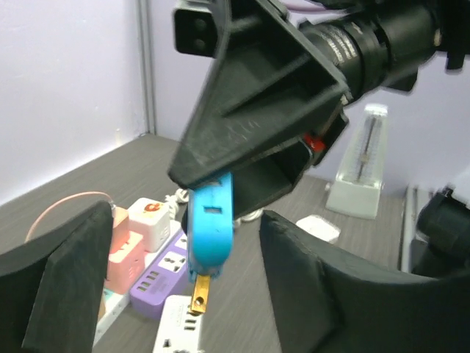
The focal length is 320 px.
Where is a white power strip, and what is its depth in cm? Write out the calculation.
Position in the image: (181, 332)
Opposite edges: (159, 324), (201, 324)
Size in the image = 201 − 159 = 42 px
Actual size ≈ 5.0 cm
Depth = focal length × actual size ÷ size in the image = 320 × 5.0 ÷ 42 = 38.1 cm
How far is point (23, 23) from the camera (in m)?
0.63
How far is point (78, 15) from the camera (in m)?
0.72
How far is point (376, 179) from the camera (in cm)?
59.3
